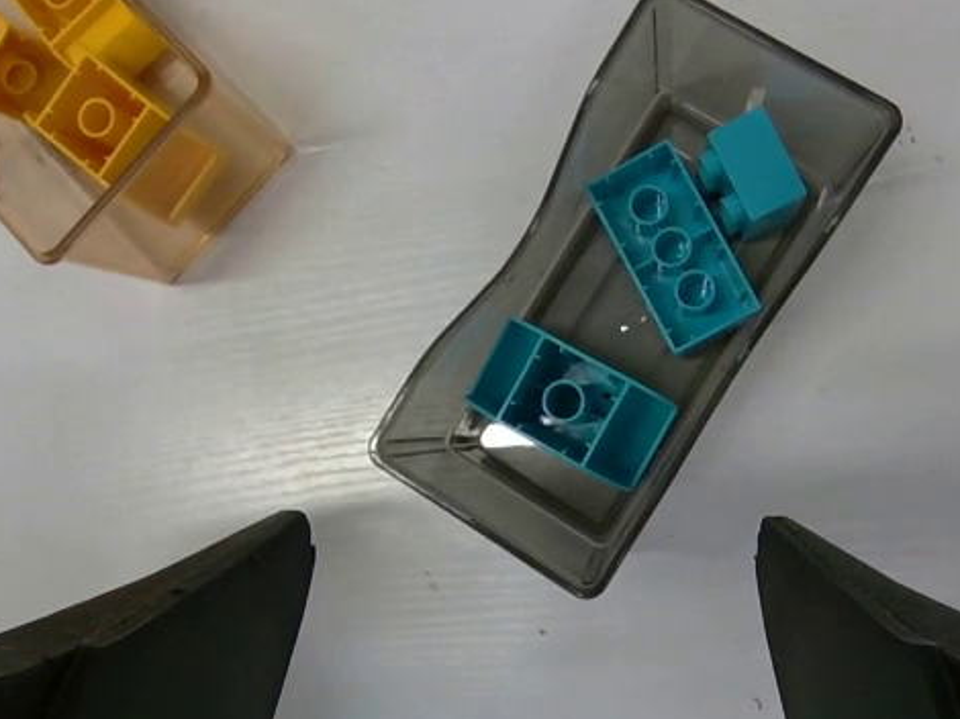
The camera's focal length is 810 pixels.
You're trying to reach the amber bin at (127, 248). Move left or right? left
Along the direction of approach, how far does the amber bin lie ahead of the tips? 0.138 m
